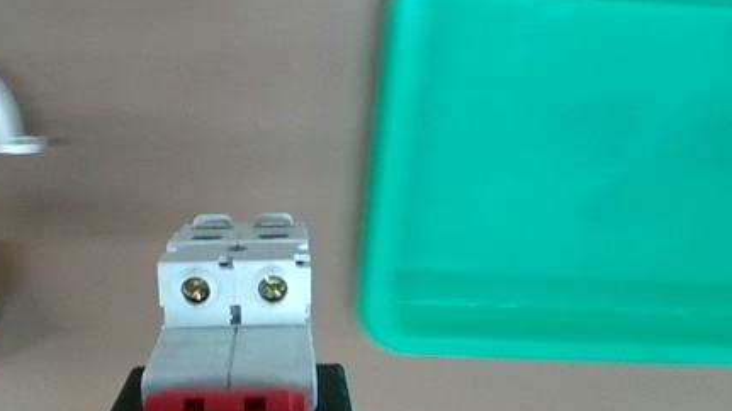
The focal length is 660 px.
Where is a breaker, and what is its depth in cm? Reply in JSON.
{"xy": [231, 369], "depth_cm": 13.7}
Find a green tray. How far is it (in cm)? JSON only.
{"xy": [593, 174], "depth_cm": 43.4}
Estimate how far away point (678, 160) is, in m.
0.432
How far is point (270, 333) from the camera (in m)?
0.150
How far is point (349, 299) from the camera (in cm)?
46.2
